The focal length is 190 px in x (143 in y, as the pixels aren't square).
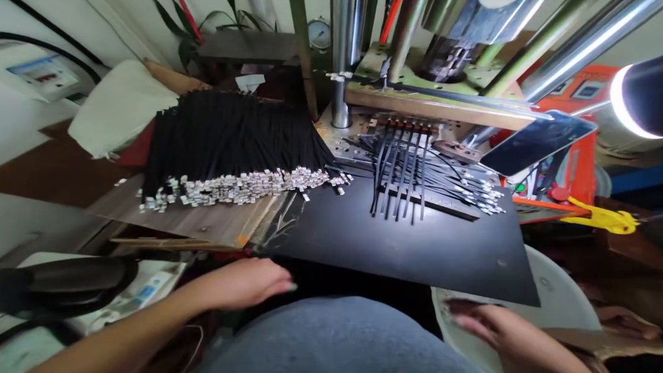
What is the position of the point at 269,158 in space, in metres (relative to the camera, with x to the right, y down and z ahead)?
(-0.107, -0.068, 0.338)

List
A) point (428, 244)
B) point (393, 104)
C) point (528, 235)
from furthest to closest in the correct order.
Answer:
point (528, 235) > point (428, 244) > point (393, 104)

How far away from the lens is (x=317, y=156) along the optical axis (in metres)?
0.383

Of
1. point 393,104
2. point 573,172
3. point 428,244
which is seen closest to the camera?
point 393,104

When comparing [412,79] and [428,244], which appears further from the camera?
[428,244]

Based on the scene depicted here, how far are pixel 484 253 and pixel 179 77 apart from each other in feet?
3.528

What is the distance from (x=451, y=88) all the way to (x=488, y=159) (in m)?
0.244

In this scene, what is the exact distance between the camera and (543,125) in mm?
288

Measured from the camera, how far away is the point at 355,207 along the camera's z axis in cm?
35.2

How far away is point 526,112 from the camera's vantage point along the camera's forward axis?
0.716ft

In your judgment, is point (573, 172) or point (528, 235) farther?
point (528, 235)

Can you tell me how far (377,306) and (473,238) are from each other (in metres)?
0.212

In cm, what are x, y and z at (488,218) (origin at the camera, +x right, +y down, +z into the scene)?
(29.5, 7.9, 33.7)

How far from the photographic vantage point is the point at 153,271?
755mm

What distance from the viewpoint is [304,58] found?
0.999 feet

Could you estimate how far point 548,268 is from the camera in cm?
58.6

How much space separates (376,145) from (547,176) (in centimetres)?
45.0

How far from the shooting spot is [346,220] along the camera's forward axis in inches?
13.35

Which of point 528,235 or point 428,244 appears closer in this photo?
point 428,244

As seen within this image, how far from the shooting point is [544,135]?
29.8 centimetres

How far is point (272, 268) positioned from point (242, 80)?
1.029m

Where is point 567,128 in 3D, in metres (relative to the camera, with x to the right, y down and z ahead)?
(0.411, -0.134, 0.278)

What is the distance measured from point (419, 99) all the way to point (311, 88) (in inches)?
9.90
